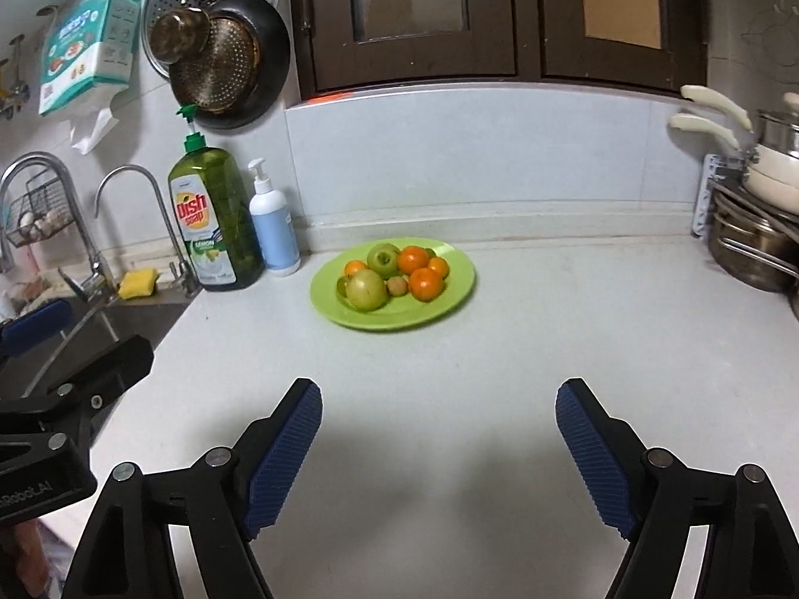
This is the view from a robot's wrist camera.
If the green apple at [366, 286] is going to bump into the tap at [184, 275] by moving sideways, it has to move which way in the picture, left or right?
Left.
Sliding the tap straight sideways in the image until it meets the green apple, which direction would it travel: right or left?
Right.
